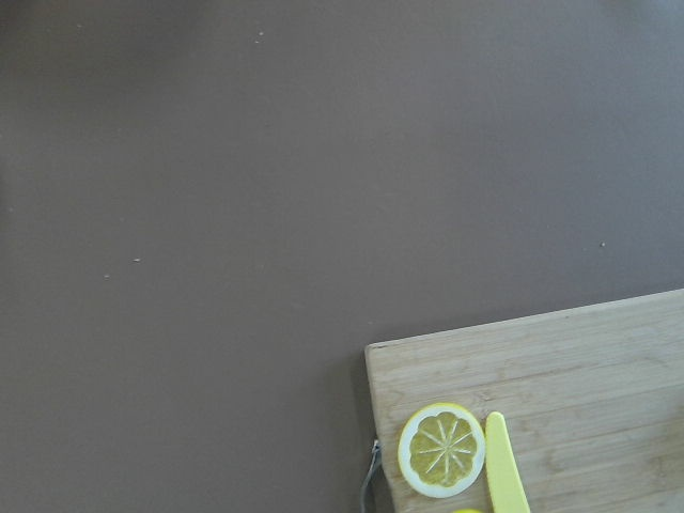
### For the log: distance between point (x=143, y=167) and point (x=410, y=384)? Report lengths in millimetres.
Approximately 236 millimeters

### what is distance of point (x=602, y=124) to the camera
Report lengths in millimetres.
Approximately 385 millimeters

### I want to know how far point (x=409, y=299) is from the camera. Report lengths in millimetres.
Approximately 355 millimeters

